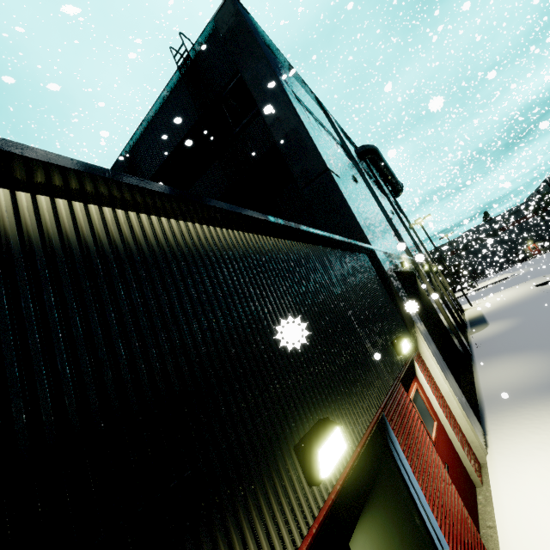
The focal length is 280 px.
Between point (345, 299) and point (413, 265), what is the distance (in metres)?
10.9

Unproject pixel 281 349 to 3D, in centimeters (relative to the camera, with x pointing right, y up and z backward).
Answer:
(6, -67, -248)

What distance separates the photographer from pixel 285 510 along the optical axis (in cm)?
174

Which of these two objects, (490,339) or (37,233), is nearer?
(37,233)

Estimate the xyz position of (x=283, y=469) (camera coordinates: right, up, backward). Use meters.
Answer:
(0.06, -1.32, -1.87)

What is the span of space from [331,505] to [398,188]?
3024cm

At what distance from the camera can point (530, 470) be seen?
4781mm

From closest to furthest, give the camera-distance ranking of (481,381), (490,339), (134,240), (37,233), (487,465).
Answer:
1. (37,233)
2. (134,240)
3. (487,465)
4. (481,381)
5. (490,339)

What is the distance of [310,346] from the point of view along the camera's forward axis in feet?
9.44

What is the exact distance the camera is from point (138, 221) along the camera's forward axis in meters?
1.95

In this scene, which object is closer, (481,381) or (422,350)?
(422,350)

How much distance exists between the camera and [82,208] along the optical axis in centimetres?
167

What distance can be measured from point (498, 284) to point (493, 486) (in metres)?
44.1

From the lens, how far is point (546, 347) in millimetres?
9617

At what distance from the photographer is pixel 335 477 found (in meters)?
2.22

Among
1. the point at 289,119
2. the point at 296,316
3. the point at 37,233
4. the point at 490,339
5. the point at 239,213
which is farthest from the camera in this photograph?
the point at 490,339

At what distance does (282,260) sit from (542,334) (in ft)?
43.8

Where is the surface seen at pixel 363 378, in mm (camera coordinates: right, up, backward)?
(1105, -1299, -3449)

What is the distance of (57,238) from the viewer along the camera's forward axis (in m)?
1.47

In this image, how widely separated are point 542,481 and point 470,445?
1335mm

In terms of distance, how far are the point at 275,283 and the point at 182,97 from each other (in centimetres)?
1146

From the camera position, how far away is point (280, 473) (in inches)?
72.4
